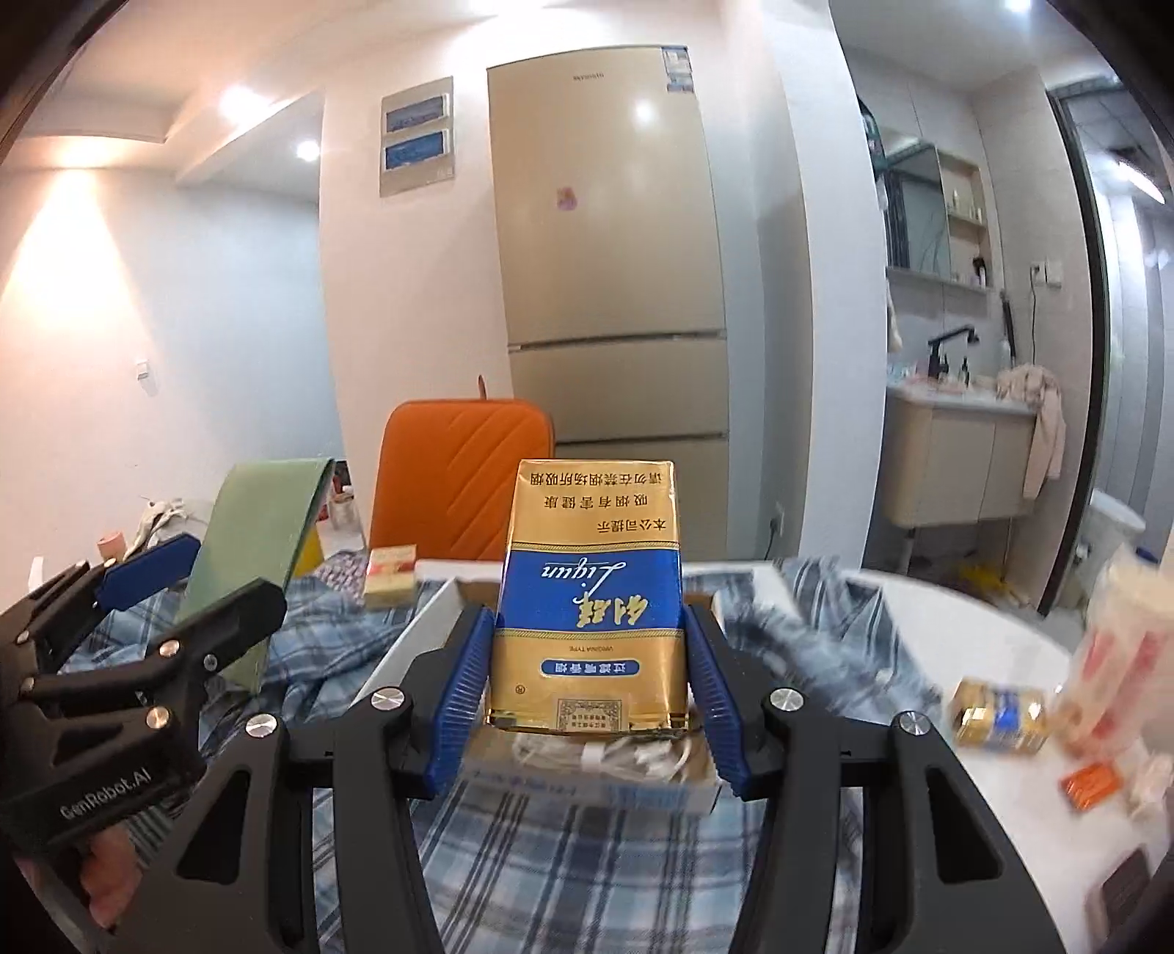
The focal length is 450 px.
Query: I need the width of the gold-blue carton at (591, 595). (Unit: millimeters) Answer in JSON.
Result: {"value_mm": 50}
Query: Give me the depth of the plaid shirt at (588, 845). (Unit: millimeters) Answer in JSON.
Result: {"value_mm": 198}
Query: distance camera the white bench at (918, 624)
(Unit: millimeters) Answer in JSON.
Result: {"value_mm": 328}
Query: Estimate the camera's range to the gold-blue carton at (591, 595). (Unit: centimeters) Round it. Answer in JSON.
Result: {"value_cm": 12}
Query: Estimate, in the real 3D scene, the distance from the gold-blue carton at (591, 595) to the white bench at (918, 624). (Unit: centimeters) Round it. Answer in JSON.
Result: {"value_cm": 39}
